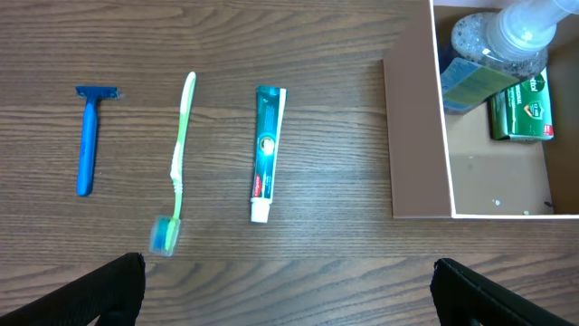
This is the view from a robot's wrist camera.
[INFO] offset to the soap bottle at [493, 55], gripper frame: Right by 162 millimeters / up by 48 millimeters / forward by 175 millimeters.
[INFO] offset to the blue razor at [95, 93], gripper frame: Left by 201 millimeters / up by 5 millimeters / forward by 230 millimeters.
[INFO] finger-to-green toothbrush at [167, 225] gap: 218 millimeters.
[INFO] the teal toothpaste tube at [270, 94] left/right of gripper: Left.
